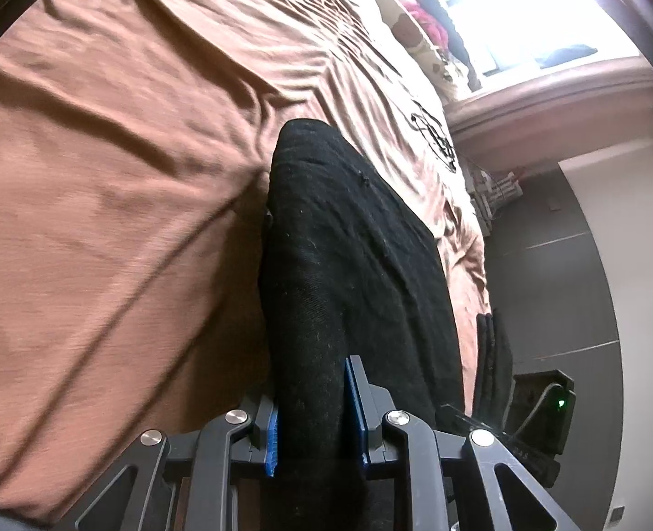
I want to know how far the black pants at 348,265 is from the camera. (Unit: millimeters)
121 millimeters.
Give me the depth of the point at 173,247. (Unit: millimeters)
141 millimeters.
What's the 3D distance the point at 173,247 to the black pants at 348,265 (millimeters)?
96 millimeters.
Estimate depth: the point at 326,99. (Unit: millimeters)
330 millimeters.
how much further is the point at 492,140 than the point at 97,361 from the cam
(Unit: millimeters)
1313 millimeters.
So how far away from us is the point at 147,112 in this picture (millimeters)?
142 millimeters.
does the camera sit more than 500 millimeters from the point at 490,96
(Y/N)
Y.
